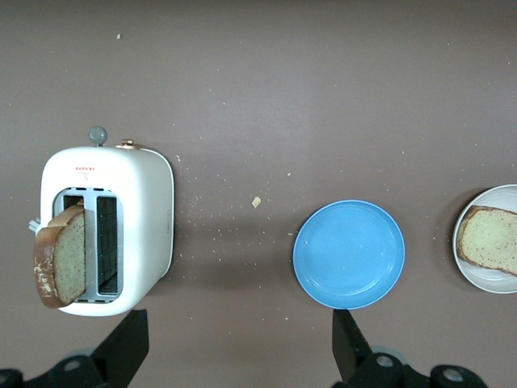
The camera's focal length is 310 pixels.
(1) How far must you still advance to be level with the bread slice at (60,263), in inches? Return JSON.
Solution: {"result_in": 6.9}
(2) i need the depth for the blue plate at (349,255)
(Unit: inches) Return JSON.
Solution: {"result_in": 22.2}
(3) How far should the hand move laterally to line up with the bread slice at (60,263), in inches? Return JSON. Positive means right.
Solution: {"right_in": -8.3}
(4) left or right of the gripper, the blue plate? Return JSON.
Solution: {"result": "right"}
